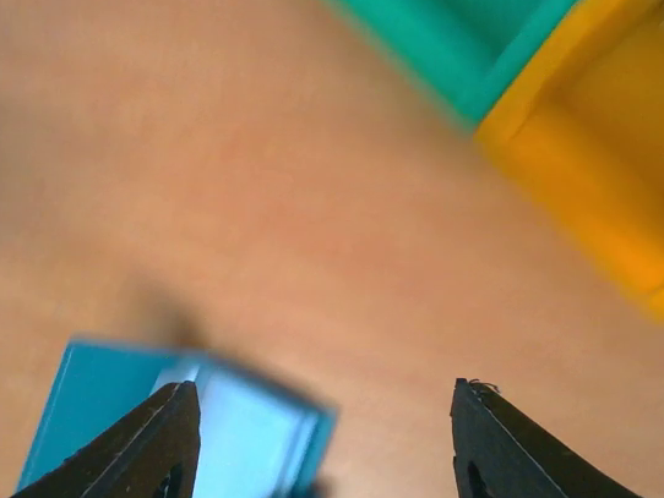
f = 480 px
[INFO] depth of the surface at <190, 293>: 293 mm.
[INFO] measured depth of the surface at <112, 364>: 256 mm.
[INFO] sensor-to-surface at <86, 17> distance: 327 mm.
